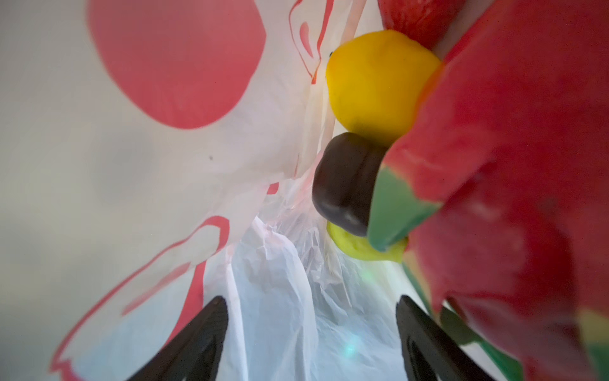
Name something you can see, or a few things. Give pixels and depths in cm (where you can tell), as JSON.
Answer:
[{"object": "yellow lemon", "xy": [379, 86]}, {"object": "dark plum", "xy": [346, 181], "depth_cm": 12.3}, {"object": "pink-red dragon fruit", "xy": [511, 165]}, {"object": "plastic bag", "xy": [148, 197]}]

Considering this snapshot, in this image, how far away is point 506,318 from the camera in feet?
0.19

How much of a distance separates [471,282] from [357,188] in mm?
66

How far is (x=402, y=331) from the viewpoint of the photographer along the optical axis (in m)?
0.09

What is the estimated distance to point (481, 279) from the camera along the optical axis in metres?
0.06

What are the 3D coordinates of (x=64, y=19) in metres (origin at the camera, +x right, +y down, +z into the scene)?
(-0.047, -0.030, 0.041)

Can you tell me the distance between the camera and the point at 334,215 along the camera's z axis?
0.424 feet

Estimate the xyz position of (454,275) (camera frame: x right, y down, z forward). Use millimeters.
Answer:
(46, 27, 69)

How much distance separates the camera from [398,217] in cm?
6.6

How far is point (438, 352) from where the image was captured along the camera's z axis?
66mm

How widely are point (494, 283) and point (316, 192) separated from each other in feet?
0.30

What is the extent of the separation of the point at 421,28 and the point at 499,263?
5.07 inches

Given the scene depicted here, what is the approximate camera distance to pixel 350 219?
123 millimetres

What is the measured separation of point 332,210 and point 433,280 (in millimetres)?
62

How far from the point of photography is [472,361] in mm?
63
